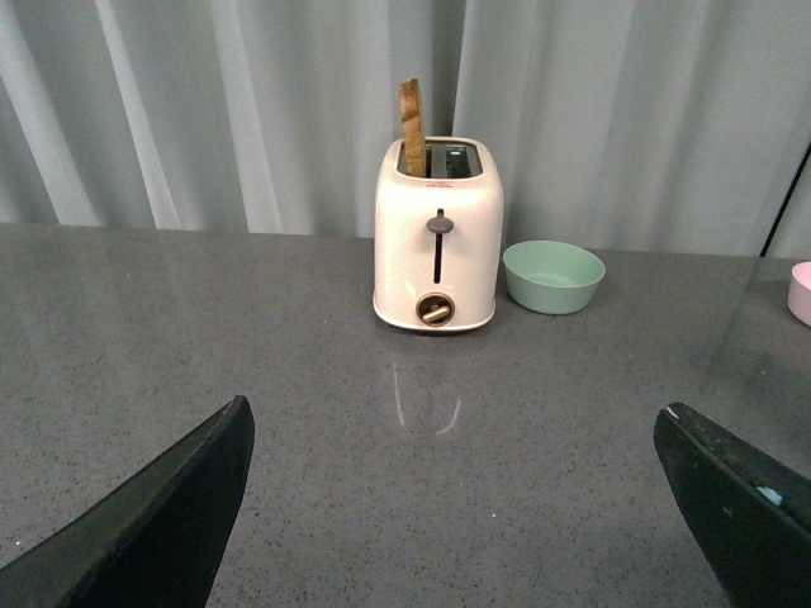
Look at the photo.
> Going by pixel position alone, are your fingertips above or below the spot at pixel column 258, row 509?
above
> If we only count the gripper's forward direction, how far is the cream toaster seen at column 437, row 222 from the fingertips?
36cm
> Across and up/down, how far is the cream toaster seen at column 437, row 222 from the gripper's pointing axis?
2cm to the right, then 9cm down
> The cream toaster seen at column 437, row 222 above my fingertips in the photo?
yes
